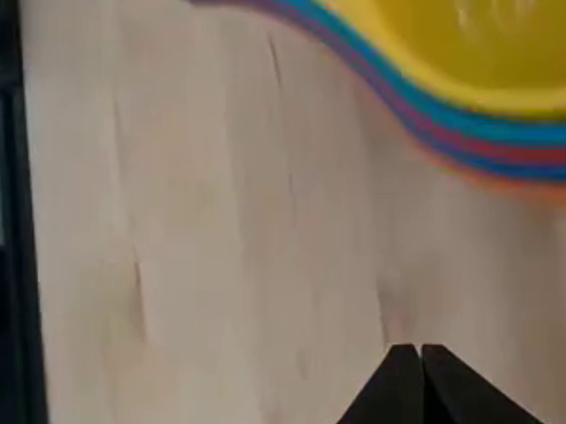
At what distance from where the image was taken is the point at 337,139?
18.0 cm

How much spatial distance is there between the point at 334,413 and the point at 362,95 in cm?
9.1

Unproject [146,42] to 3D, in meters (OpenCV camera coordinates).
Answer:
(-0.047, -0.059, 0.231)

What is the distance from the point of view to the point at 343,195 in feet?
0.582

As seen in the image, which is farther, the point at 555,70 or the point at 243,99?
the point at 243,99

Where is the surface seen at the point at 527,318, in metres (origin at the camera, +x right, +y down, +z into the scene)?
(0.060, 0.026, 0.143)

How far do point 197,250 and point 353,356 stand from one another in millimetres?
67

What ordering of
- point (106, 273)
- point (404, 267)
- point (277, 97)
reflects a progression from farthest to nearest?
1. point (106, 273)
2. point (277, 97)
3. point (404, 267)

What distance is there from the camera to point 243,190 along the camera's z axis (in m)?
0.199

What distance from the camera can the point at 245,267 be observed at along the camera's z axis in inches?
7.72

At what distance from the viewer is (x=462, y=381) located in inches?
3.32

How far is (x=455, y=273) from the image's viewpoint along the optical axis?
0.511 ft

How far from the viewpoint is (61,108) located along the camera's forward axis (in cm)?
25.6

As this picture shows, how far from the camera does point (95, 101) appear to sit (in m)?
0.245

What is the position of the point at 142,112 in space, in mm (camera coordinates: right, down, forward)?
(-48, -35, 229)

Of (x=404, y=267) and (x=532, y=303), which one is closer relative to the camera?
(x=532, y=303)

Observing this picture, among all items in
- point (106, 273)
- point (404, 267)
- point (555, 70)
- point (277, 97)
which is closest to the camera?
point (555, 70)

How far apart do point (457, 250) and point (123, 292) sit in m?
0.126

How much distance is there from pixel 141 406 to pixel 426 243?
0.394 ft

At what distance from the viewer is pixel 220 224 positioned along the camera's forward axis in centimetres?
20.4

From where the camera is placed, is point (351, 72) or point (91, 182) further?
point (91, 182)

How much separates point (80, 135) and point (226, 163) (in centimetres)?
7.4

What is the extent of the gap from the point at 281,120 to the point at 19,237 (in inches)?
5.29
